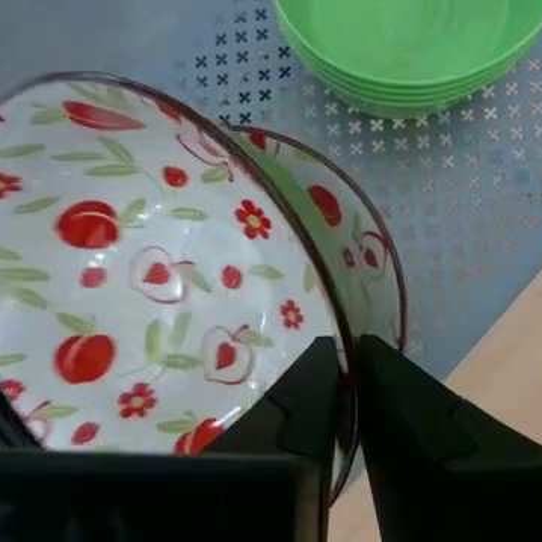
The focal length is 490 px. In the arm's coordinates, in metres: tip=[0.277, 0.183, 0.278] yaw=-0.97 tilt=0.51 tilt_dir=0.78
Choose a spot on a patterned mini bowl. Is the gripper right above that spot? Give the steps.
Patterned mini bowl: at (153, 293)
Spot straight below the gripper: (342, 353)
Error right in the picture ≈ -0.059 m
Error up in the picture ≈ 0.021 m
Picture right, in the arm's axes = (cos(yaw), sin(yaw)) = (cos(-0.97), sin(-0.97)) = (0.565, -0.825)
Picture up, in the arm's axes = (-sin(yaw), cos(yaw)) = (0.825, 0.565)
Move = error right × picture right + error up × picture up = -0.059 × (0.565, -0.825) + 0.021 × (0.825, 0.565) = (-0.016, 0.061) m
New position = tip + move = (0.277, 0.183) + (-0.016, 0.061) = (0.261, 0.244) m
Distance to move = √((-0.016)² + 0.061²) = 0.063 m
Lined up (within 0.02 m)? 0.063 ≥ 0.02, so no
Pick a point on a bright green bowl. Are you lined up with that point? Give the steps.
Bright green bowl: at (406, 43)
Spot straight below the gripper: (342, 353)
Error right in the picture ≈ 0.031 m
Error up in the picture ≈ 0.140 m
Picture right, in the arm's axes = (cos(yaw), sin(yaw)) = (cos(-0.97), sin(-0.97)) = (0.565, -0.825)
Picture up, in the arm's axes = (-sin(yaw), cos(yaw)) = (0.825, 0.565)
Move = error right × picture right + error up × picture up = 0.031 × (0.565, -0.825) + 0.140 × (0.825, 0.565) = (0.133, 0.054) m
New position = tip + move = (0.277, 0.183) + (0.133, 0.054) = (0.410, 0.237) m
Distance to move = √(0.133² + 0.054²) = 0.144 m
Lined up (within 0.02 m)? 0.144 ≥ 0.02, so no
